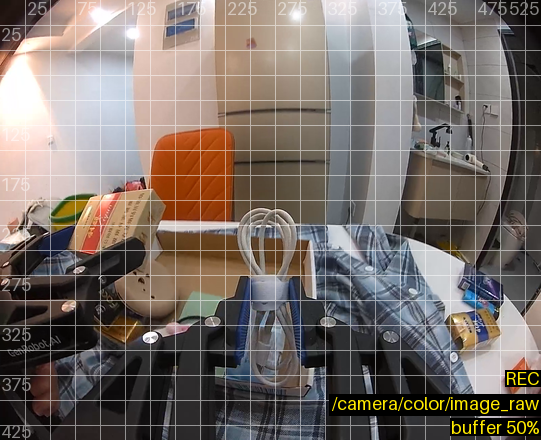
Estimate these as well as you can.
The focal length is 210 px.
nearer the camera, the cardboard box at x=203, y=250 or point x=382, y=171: the cardboard box at x=203, y=250
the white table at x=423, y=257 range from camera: 11 inches
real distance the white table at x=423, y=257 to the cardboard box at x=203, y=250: 14 inches
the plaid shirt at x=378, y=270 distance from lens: 10 inches
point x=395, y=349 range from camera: 2 inches
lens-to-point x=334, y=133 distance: 52 inches
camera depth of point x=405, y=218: 58 inches
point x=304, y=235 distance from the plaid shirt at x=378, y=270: 6 inches
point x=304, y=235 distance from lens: 14 inches
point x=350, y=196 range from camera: 54 inches
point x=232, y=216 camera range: 22 inches
